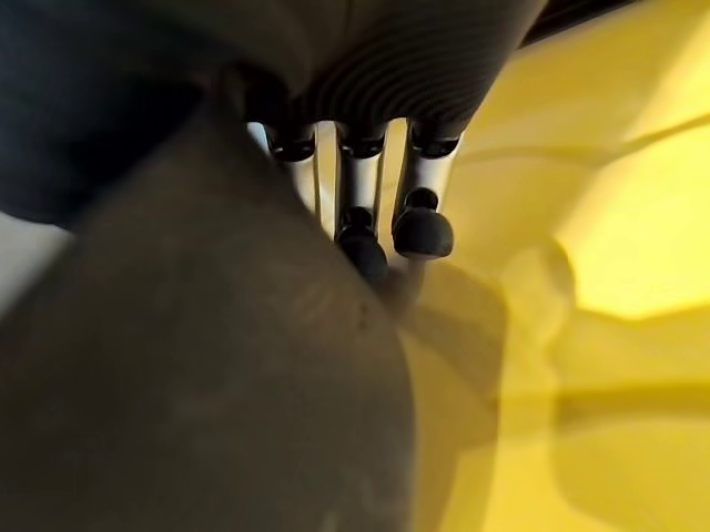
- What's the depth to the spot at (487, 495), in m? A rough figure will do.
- 0.14 m
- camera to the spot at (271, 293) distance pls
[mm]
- 63 mm
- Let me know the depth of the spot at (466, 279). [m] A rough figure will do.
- 0.17 m
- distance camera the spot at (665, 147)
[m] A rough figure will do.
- 0.17 m
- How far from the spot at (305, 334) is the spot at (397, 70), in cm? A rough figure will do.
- 5 cm
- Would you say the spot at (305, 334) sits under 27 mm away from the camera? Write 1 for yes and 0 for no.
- 0
